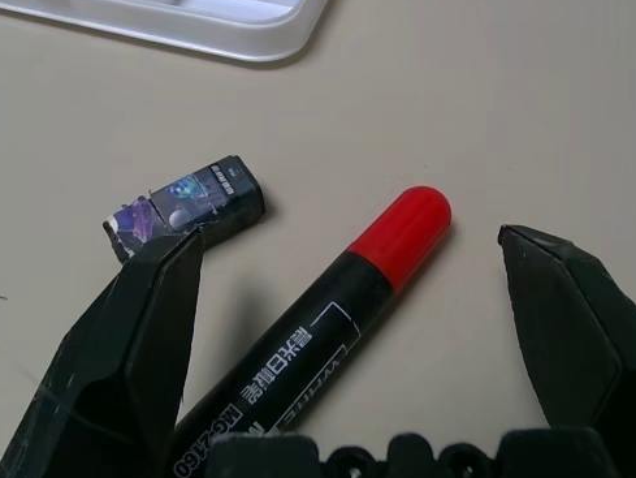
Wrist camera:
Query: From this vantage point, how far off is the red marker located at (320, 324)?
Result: 11.5 cm.
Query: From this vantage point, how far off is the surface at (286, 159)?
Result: 16.0 cm.
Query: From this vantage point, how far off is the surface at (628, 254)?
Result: 14.1 cm.
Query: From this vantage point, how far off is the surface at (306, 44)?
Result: 18.8 cm.
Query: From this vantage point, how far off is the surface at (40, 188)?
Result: 15.3 cm.
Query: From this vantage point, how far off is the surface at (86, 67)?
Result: 17.9 cm.
